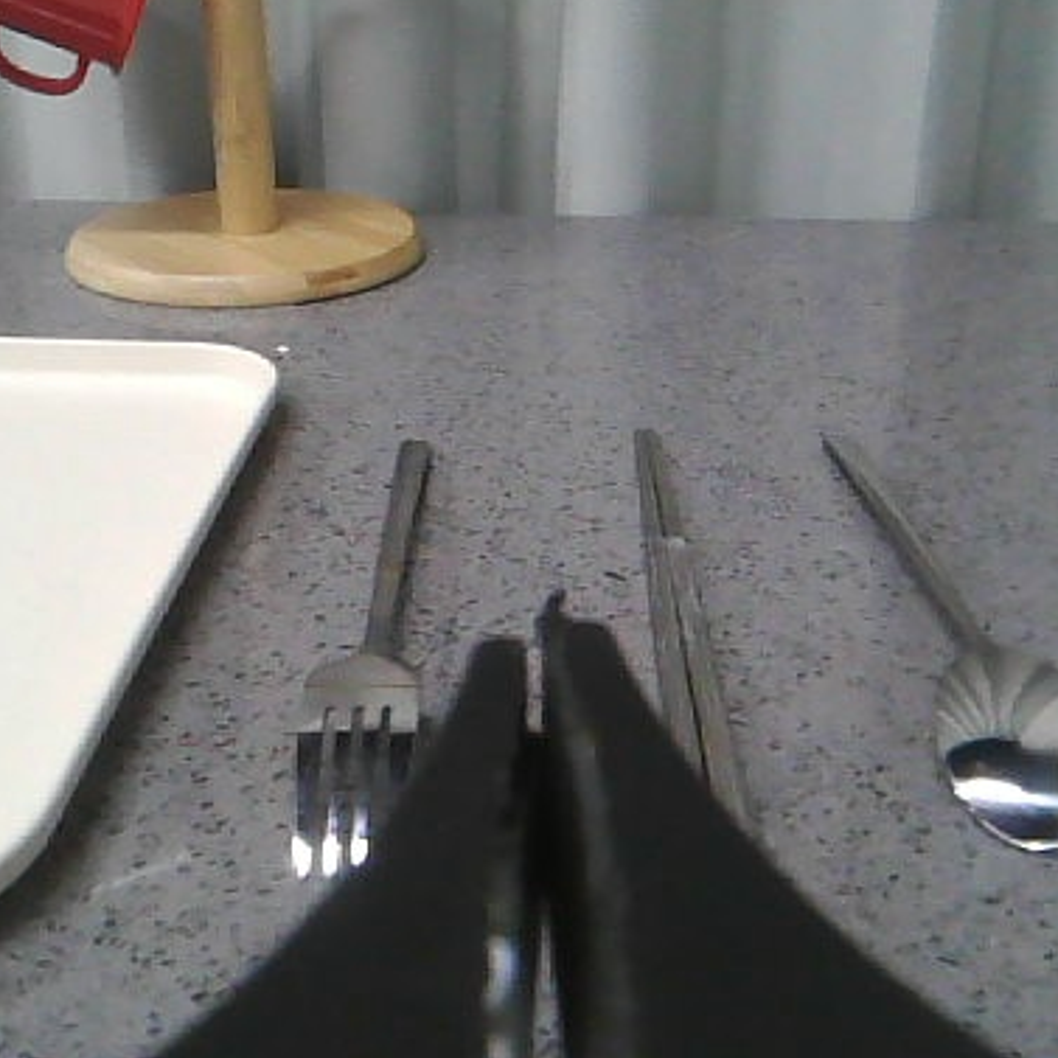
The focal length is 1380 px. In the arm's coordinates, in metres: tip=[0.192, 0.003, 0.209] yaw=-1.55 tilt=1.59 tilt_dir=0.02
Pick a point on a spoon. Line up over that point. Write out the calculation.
Spoon: pixel (992, 683)
Spot straight below the gripper: below the image
Offset right in the image ≈ 0.095 m
Offset up in the image ≈ 0.158 m
Image right, in the arm's axes = (cos(yaw), sin(yaw)) = (cos(-1.55), sin(-1.55)) = (0.021, -1.000)
Image up, in the arm's axes = (-sin(yaw), cos(yaw)) = (1.000, 0.021)
Move = offset right × image right + offset up × image up = 0.095 × (0.021, -1.000) + 0.158 × (1.000, 0.021) = (0.160, -0.092) m
Goal = tip + move = (0.192, 0.003) + (0.160, -0.092) = (0.352, -0.089) m
Distance to move = √(0.160² + (-0.092)²) = 0.185 m
Lined up before moving (within 0.02 m)? 0.185 ≥ 0.02, so no
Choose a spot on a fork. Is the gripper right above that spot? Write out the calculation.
Fork: pixel (374, 655)
Spot straight below the gripper: below the image
Offset right in the image ≈ -0.038 m
Offset up in the image ≈ 0.164 m
Image right, in the arm's axes = (cos(yaw), sin(yaw)) = (cos(-1.55), sin(-1.55)) = (0.021, -1.000)
Image up, in the arm's axes = (-sin(yaw), cos(yaw)) = (1.000, 0.021)
Move = offset right × image right + offset up × image up = -0.038 × (0.021, -1.000) + 0.164 × (1.000, 0.021) = (0.163, 0.041) m
Goal = tip + move = (0.192, 0.003) + (0.163, 0.041) = (0.355, 0.044) m
Distance to move = √(0.163² + 0.041²) = 0.168 m
Lined up (within 0.02 m)? 0.168 ≥ 0.02, so no
